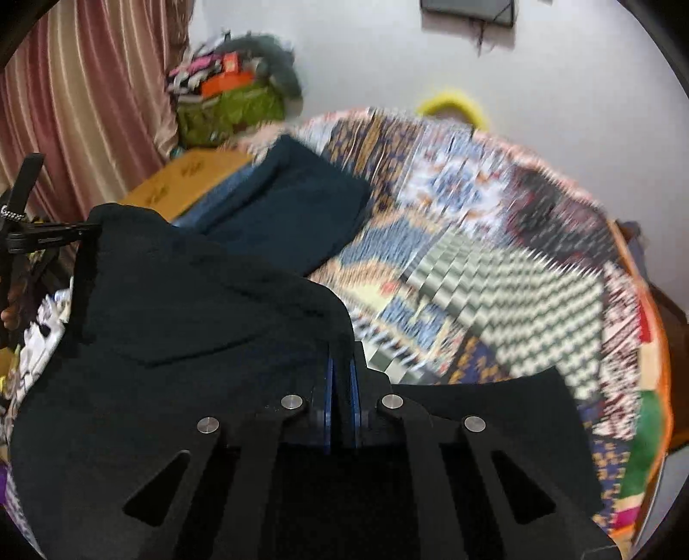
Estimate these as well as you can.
- How far off is the spot at (x=162, y=156) from the spot at (x=342, y=176) (metres)?
- 1.473 meters.
- From this vantage point, how far off is the spot at (x=462, y=271) (metres)?
- 0.265 meters.
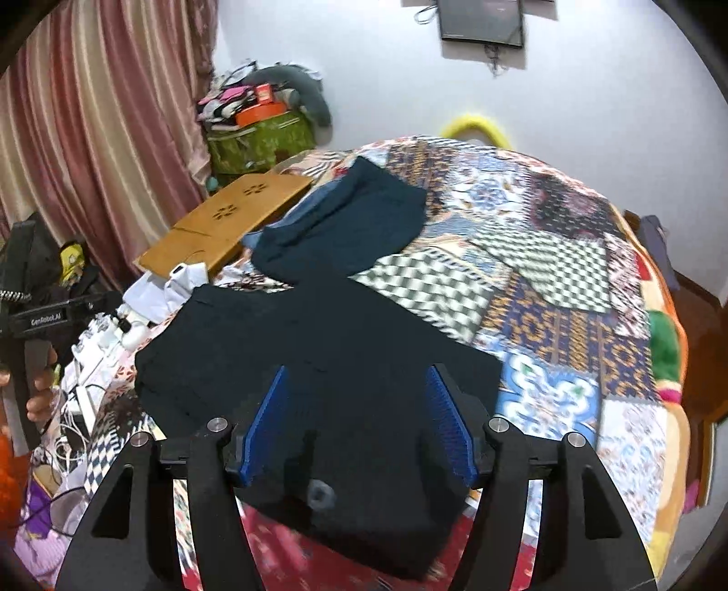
- How far off is the spot at (x=356, y=469) from the spot at (x=311, y=213) (metres)?
- 0.471 meters.
- From this vantage point, how far off is the spot at (x=538, y=422) (metres)?
- 0.217 meters.
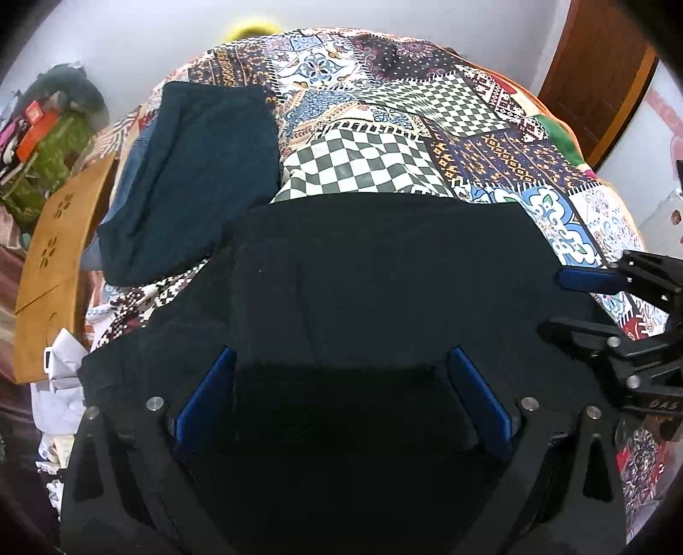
- How far off is the spot at (x=353, y=354) from the spot at (x=259, y=297) (metres)?
- 0.052 meters.
- From this vantage point, how far off is the spot at (x=296, y=154) (metres)?
- 0.228 meters.
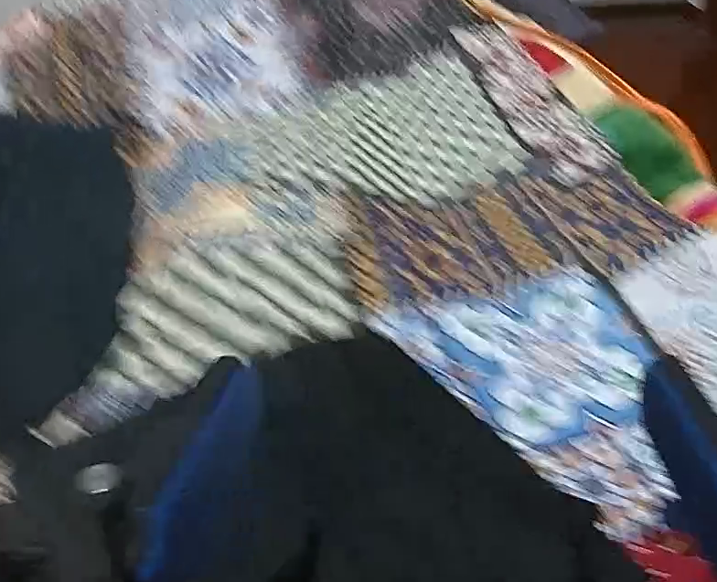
- How far off is the spot at (x=413, y=477) from the spot at (x=328, y=292) (metres)?
- 0.163 meters.
- From this vantage point, how far off is the spot at (x=328, y=292) (metres)?
- 0.386 meters.
